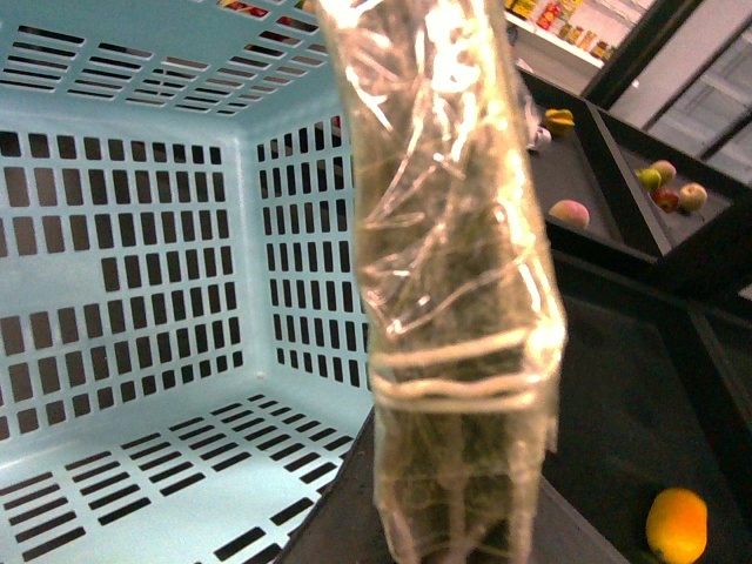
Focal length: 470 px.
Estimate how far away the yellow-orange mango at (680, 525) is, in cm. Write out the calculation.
Real span ≈ 7.6 cm
Opposite edges: (645, 525), (707, 525)
Span in pixels = 707 − 645 = 62 px
Distance from the camera = focal length × real span ÷ span in pixels = 470 × 7.6 ÷ 62 = 57.6 cm
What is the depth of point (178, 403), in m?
0.315
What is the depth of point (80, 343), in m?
0.281
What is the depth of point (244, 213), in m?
0.335
